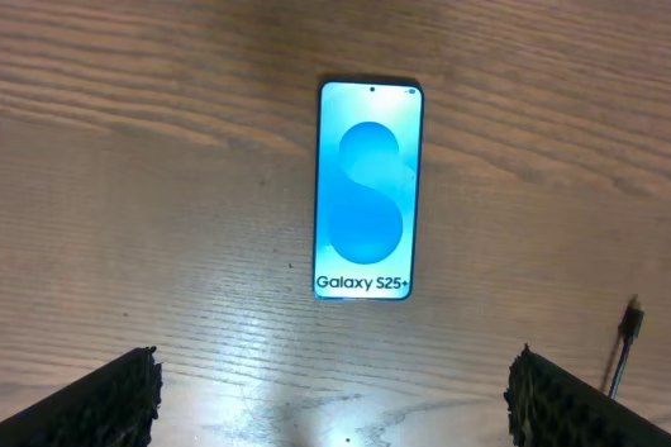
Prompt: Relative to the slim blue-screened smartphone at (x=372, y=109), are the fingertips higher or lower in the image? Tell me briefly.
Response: The fingertips are lower in the image.

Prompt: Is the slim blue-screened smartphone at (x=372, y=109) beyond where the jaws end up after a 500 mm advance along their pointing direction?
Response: nope

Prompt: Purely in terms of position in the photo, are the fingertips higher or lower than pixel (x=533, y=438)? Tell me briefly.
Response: In the photo, the fingertips appear higher than pixel (x=533, y=438).

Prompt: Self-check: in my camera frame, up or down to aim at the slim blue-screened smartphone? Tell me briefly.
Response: Up from the camera's view.

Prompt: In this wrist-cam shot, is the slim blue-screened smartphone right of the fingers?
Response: yep

